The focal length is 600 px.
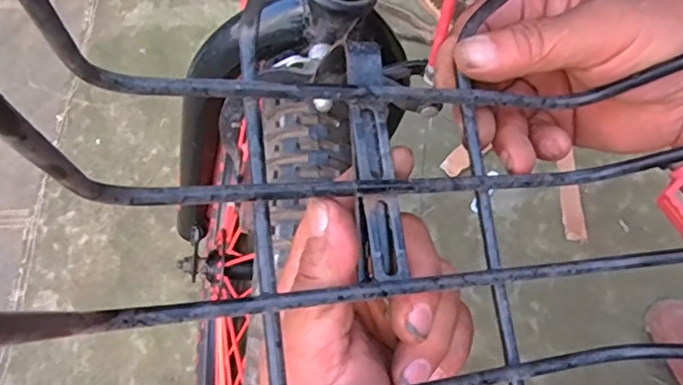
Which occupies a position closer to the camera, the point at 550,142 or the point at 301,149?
the point at 550,142

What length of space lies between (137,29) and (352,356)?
899mm

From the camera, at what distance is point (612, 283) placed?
72.2 cm

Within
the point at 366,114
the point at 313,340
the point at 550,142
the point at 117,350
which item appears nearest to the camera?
the point at 313,340

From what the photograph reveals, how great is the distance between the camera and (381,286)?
8.37 inches

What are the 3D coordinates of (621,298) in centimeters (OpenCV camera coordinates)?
(33.6, 12.8, 71.5)

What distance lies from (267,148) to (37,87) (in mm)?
772

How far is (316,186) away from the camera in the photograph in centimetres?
21.0

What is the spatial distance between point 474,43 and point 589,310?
57.0 cm

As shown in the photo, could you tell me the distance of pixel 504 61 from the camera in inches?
9.67

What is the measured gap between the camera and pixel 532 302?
736 mm

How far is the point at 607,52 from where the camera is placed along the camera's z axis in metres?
0.239

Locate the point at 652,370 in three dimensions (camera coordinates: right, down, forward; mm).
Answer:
(360, 206, 690)

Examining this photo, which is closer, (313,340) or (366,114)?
(313,340)

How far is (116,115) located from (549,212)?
64.8 cm

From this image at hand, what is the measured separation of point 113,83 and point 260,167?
5.5 cm

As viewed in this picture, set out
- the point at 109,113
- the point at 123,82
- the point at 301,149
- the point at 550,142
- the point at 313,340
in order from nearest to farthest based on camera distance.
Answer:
the point at 123,82
the point at 313,340
the point at 550,142
the point at 301,149
the point at 109,113

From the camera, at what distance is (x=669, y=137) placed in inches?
10.69

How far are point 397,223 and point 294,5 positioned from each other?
131 mm

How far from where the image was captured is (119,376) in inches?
28.96

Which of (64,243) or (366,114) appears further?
(64,243)

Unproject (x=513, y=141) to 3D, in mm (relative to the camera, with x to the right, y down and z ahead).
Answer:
(75, -22, 261)

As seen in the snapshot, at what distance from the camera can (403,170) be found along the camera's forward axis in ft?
0.774
